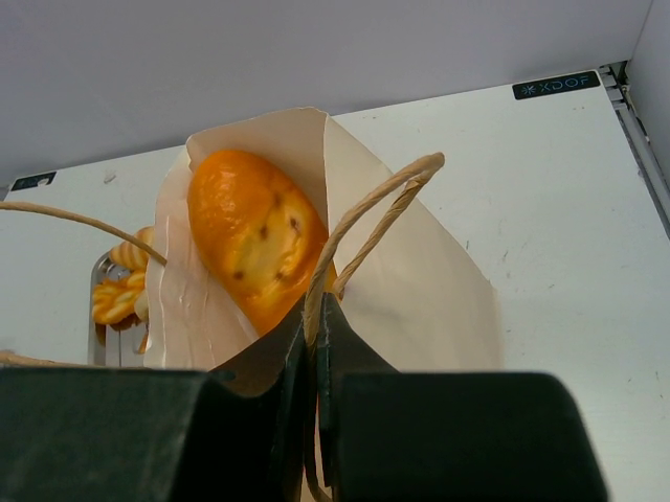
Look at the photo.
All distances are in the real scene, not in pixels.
What distance is there between the point at (265, 136) and the point at (488, 149)?
=> ~41.2 cm
Find which of the point at (598, 160) and the point at (67, 151) lies farther from the camera.
=> The point at (67, 151)
In terms of distance to the camera, which is greater: the point at (265, 136) or the point at (578, 169)?
=> The point at (578, 169)
how far apart the point at (67, 151) and the point at (598, 160)
=> ~90.2 cm
